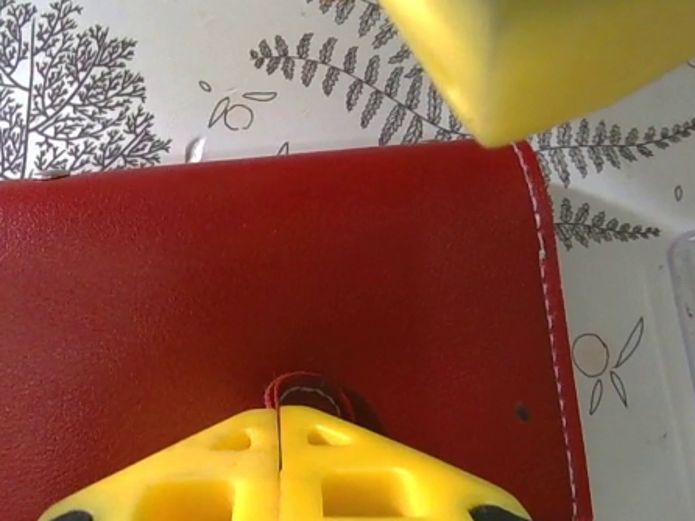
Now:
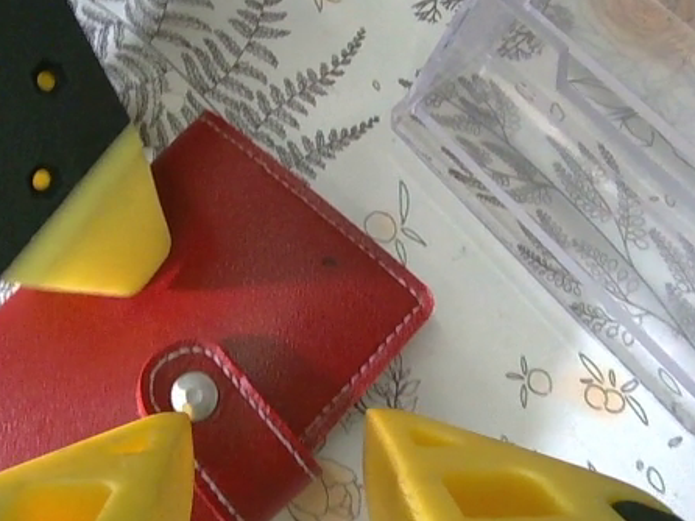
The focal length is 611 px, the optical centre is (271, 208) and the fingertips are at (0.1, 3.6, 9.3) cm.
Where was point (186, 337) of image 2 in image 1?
[330, 378]
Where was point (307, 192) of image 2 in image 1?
[555, 293]
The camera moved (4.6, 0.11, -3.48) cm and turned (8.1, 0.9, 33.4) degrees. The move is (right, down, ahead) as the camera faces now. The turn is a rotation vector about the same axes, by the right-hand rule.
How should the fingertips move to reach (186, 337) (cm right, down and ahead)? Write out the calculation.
Same point in image 1: (330, 378)
Lens distortion: small
Corrected for the turn = (330, 378) rotated by (-8.1, -0.9, -33.4) degrees = (436, 408)
Disparity in x = 436 - 186 = 250 px
Pixels from centre = 436 - 271 = 165 px
Depth = (focal length * move right - pixels from centre * move ahead) / disparity = (611 * 4.6 - 165 * (-3.48)) / 250 = (2810.6 - (-574.2)) / 250 = 3384.8 / 250 = 13.5 cm
Right of the camera = (x - centre x) * depth / focal length = (186 - 271) * 13.5 / 611 = -1.9 cm
Down from the camera = (y - centre y) * depth / focal length = (337 - 208) * 13.5 / 611 = 2.9 cm
From the fingertips = (right, down, depth) - fingertips = (-1.9, 2.9, 13.5) - (0.1, 3.6, 9.3) = (-2.0, -0.7, 4.2) cm
Between the fingers? no
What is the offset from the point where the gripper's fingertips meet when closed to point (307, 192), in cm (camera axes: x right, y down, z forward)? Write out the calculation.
Same point in image 1: (555, 293)
Lens distortion: small
Corrected for the turn = (555, 293) rotated by (-8.1, -0.9, -33.4) degrees = (571, 207)
Disparity in x = 571 - 307 = 264 px
Pixels from centre = 571 - 271 = 300 px
Depth = (focal length * move right - pixels from centre * move ahead) / disparity = (611 * 4.6 - 300 * (-3.48)) / 264 = (2810.6 - (-1044)) / 264 = 3854.6 / 264 = 14.6 cm
Right of the camera = (x - centre x) * depth / focal length = (307 - 271) * 14.6 / 611 = 0.9 cm
Down from the camera = (y - centre y) * depth / focal length = (192 - 208) * 14.6 / 611 = -0.4 cm
From the fingertips = (right, down, depth) - fingertips = (0.9, -0.4, 14.6) - (0.1, 3.6, 9.3) = (0.8, -4.0, 5.3) cm
Between the fingers? no
